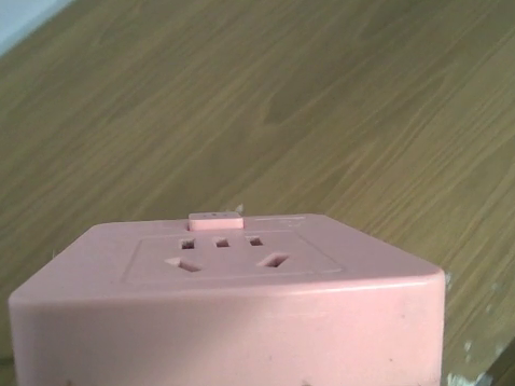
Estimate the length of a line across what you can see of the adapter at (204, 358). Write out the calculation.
Real size ≈ 5.6 cm
Opposite edges: (15, 358), (440, 358)
Size in the image = 440 − 15 = 425 px
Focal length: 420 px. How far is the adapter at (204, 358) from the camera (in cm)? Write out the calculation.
Distance from the camera = focal length × real size / size in the image = 420 × 5.6 / 425 = 5.5 cm
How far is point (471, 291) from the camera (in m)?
0.268
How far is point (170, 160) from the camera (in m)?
0.320
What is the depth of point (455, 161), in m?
0.299
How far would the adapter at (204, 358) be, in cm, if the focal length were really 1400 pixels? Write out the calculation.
Distance from the camera = focal length × real size / size in the image = 1400 × 5.6 / 425 = 18.4 cm
